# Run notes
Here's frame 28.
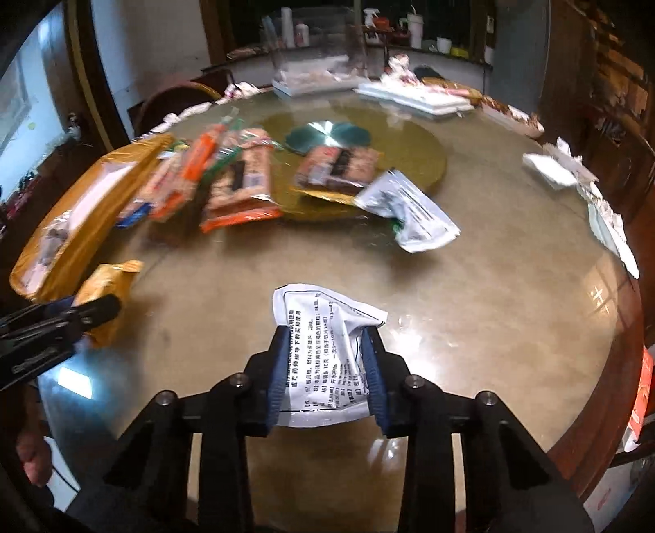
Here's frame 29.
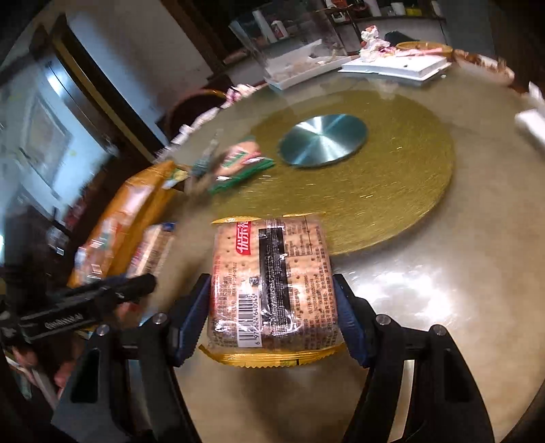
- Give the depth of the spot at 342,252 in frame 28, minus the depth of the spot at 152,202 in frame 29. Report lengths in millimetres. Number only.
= -69
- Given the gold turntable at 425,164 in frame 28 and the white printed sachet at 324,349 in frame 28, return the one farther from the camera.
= gold turntable
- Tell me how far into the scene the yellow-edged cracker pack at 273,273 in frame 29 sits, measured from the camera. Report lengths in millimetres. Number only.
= 108
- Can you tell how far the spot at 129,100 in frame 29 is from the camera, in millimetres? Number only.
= 1285
